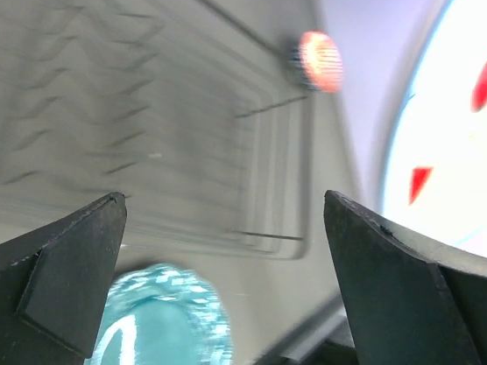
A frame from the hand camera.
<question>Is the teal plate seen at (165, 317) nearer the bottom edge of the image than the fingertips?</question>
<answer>yes</answer>
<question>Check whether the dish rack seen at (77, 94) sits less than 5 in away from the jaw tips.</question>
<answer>no</answer>
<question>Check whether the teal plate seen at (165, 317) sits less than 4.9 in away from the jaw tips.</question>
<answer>no</answer>
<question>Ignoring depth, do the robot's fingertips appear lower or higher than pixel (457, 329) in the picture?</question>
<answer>higher</answer>
